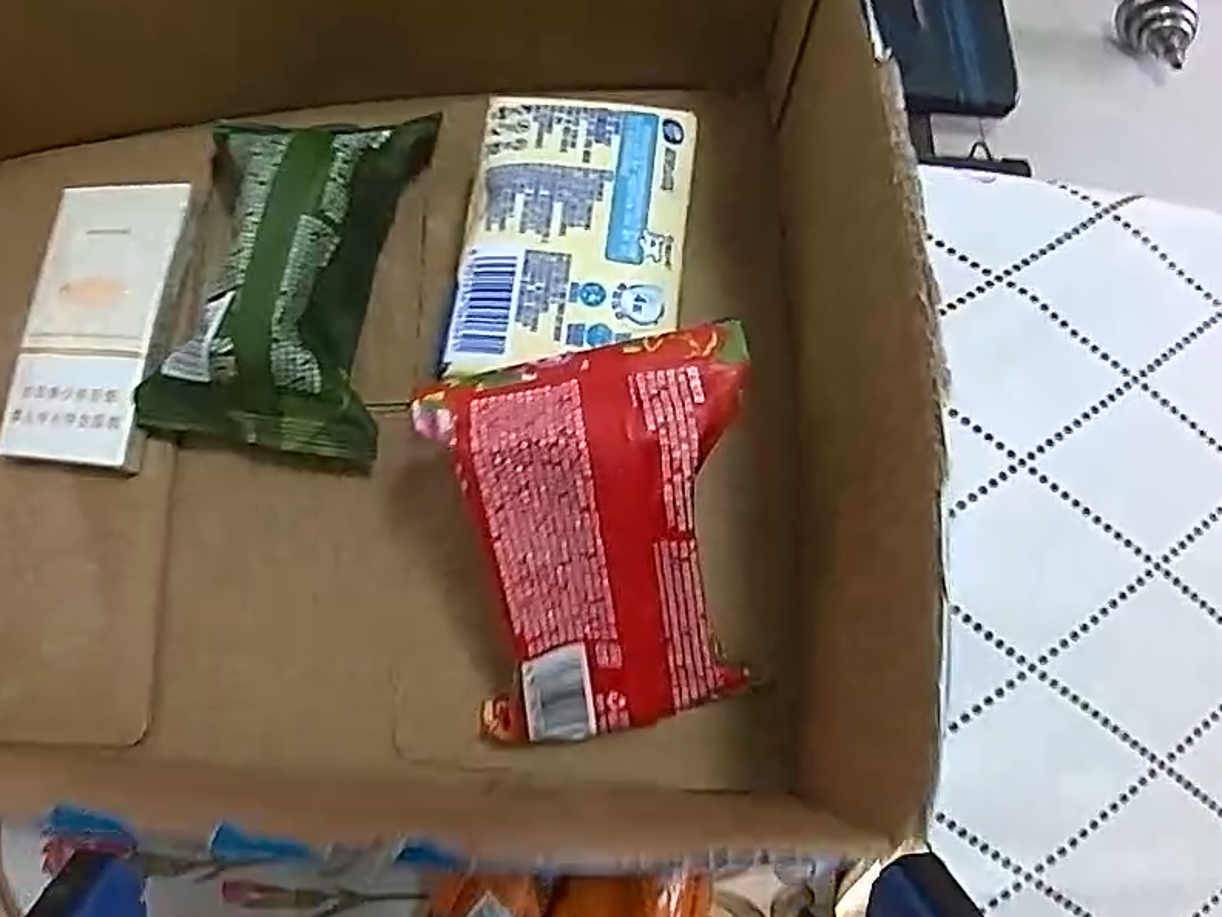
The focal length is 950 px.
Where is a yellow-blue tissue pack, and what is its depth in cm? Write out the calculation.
Location: (588, 223)
Opposite edges: (465, 235), (682, 251)
Size in pixels = √((682 - 465)² + (251 - 235)²) = 218 px
Real size ≈ 5.9 cm
Distance from the camera = focal length · real size / size in pixels = 950 · 5.9 / 218 = 25.7 cm
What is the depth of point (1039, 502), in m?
0.271
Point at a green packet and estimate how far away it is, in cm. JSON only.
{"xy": [287, 284], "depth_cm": 25.6}
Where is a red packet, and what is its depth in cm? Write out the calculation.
Location: (604, 524)
Opposite edges: (572, 351), (658, 723)
Size in pixels = √((658 - 572)² + (723 - 351)²) = 382 px
Real size ≈ 9.6 cm
Distance from the camera = focal length · real size / size in pixels = 950 · 9.6 / 382 = 23.9 cm
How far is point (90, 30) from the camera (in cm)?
25.6
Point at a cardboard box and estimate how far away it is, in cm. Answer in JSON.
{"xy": [881, 416], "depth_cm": 19.7}
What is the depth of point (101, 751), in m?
0.288
